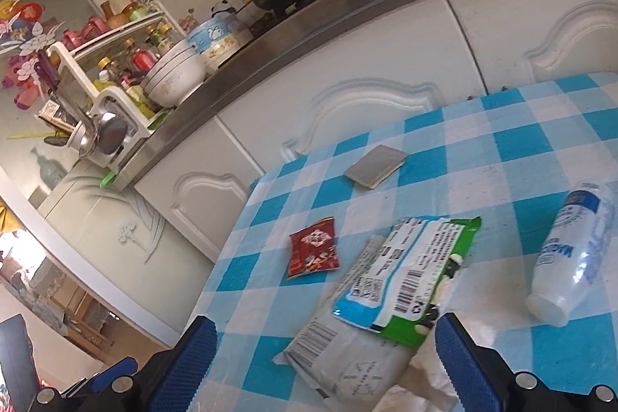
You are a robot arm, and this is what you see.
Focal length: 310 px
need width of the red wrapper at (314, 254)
4.3 centimetres.
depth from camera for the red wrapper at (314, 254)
29.1 centimetres.
